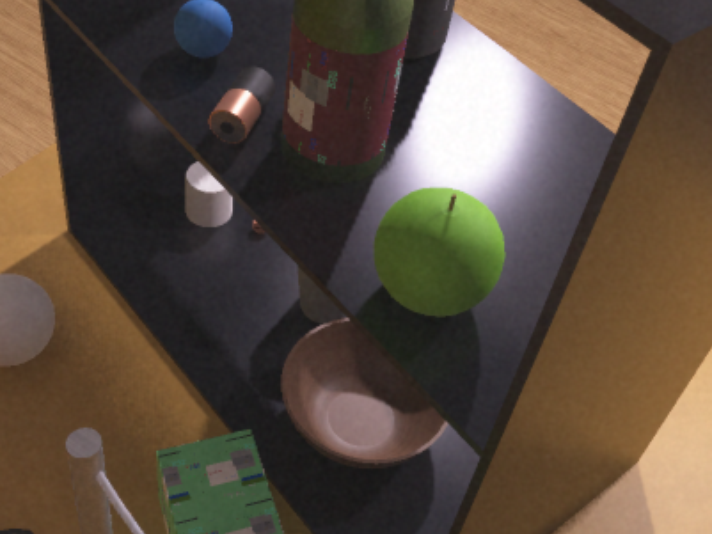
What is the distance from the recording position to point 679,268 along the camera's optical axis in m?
0.491

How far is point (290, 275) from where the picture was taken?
894 millimetres

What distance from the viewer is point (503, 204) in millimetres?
619

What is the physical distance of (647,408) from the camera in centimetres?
68.5

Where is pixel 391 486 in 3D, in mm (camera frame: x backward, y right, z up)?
(-765, 28, -170)

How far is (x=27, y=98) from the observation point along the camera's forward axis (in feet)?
6.397

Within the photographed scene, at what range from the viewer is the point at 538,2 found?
2421 millimetres

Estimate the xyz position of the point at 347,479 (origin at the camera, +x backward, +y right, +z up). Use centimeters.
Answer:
(-76.4, -0.7, -16.5)

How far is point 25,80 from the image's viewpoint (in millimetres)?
1984

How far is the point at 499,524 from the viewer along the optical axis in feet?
1.999

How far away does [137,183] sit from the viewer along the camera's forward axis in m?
0.916

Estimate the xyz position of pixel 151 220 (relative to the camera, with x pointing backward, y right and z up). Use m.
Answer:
(-0.917, -0.190, 0.043)
